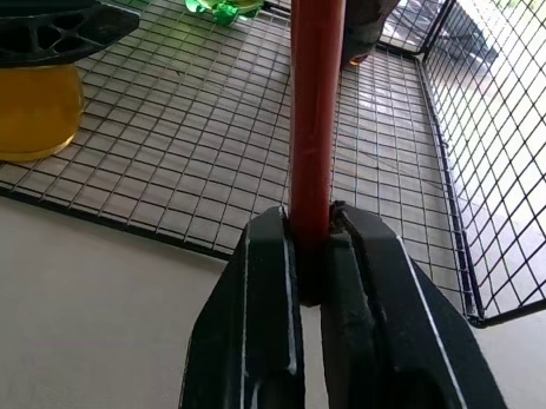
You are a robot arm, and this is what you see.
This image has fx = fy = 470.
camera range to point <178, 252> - 198 mm
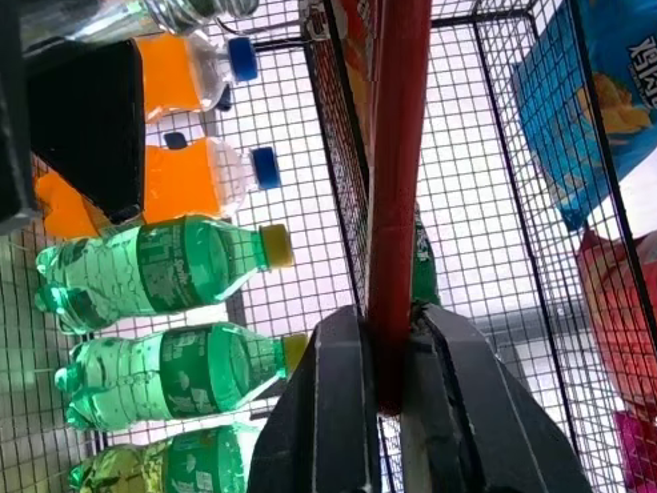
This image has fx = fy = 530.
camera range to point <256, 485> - 61 mm
